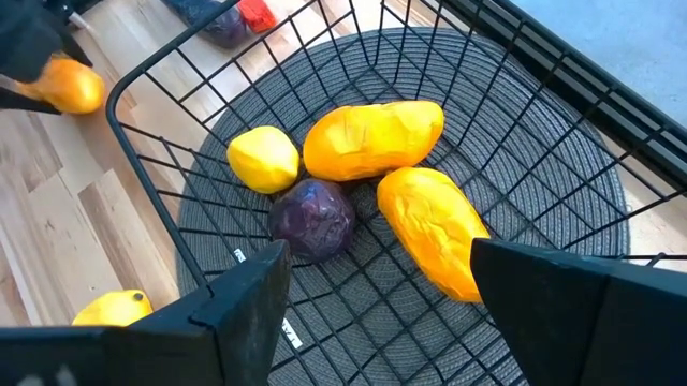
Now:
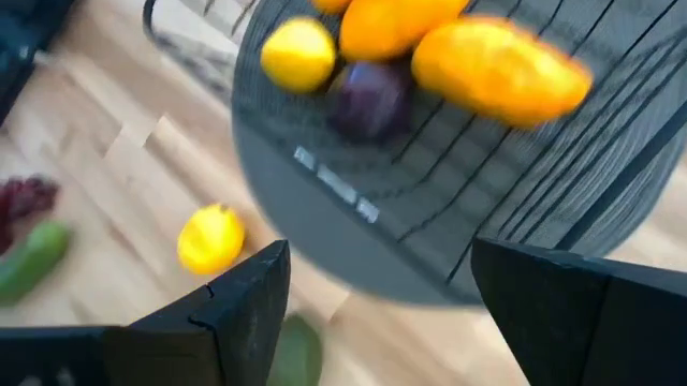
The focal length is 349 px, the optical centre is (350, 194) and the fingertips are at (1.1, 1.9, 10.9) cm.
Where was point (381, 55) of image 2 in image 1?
[338, 180]
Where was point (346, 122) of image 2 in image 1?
[292, 235]
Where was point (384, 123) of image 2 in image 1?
[330, 246]
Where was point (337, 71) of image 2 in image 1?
[295, 183]
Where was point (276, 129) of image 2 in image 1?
[222, 222]
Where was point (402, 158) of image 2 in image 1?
[341, 289]
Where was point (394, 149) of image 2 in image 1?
[335, 278]
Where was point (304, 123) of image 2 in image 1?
[251, 223]
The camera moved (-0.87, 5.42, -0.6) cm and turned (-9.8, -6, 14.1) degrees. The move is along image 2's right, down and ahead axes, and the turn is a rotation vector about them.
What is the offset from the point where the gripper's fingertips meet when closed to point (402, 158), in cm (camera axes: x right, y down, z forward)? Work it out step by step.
In image 1: (341, 289)
Lens distortion: small
Corrected for the turn = (341, 289) rotated by (9.8, 6, -14.1) degrees = (393, 223)
Parallax in y = 223 − 158 = 65 px
Pixels from centre = 223 − 194 = 29 px
Depth = (focal length × move down − pixels from centre × move ahead) / parallax = (349 × 5.42 − 29 × (-0.6)) / 65 = (1891.58 − (-17.4)) / 65 = 1908.98 / 65 = 29.4 cm
Right of the camera = (x − centre x) × depth / focal length = (402 − 350) × 29.4 / 349 = 4.4 cm
Down from the camera = (y − centre y) × depth / focal length = (158 − 194) × 29.4 / 349 = -3.0 cm
From the fingertips = (right, down, depth) − fingertips = (4.4, -3.0, 29.4) − (1.1, 1.9, 10.9) = (3.3, -4.9, 18.5) cm
Would closing now pinch that exact spot? no
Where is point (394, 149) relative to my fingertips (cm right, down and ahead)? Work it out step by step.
In image 1: (335, 278)
Lens distortion: small
Corrected for the turn = (335, 278) rotated by (9.8, 6, -14.1) degrees = (384, 214)
Parallax in y = 214 − 149 = 65 px
Pixels from centre = 214 − 194 = 20 px
Depth = (focal length × move down − pixels from centre × move ahead) / parallax = (349 × 5.42 − 20 × (-0.6)) / 65 = (1891.58 − (-12)) / 65 = 1903.58 / 65 = 29.3 cm
Right of the camera = (x − centre x) × depth / focal length = (394 − 350) × 29.3 / 349 = 3.7 cm
Down from the camera = (y − centre y) × depth / focal length = (149 − 194) × 29.3 / 349 = -3.8 cm
From the fingertips = (right, down, depth) − fingertips = (3.7, -3.8, 29.3) − (1.1, 1.9, 10.9) = (2.6, -5.7, 18.4) cm
Would closing now pinch that exact spot? no
